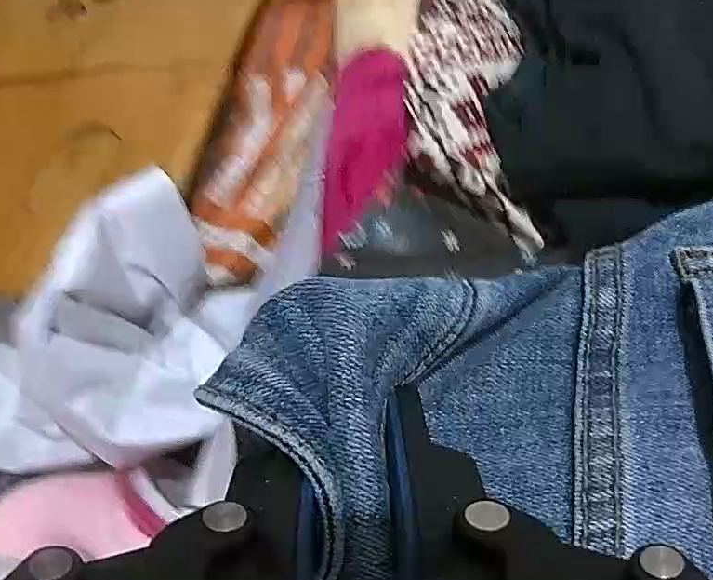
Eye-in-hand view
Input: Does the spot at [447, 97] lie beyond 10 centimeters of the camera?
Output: Yes
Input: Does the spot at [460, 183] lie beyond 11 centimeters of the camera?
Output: Yes
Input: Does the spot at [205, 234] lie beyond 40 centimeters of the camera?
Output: No
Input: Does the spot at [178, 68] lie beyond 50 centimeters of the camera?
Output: No
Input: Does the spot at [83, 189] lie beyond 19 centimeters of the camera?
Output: Yes
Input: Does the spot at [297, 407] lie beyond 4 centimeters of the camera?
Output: Yes
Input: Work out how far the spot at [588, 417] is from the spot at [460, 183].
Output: 13 centimeters
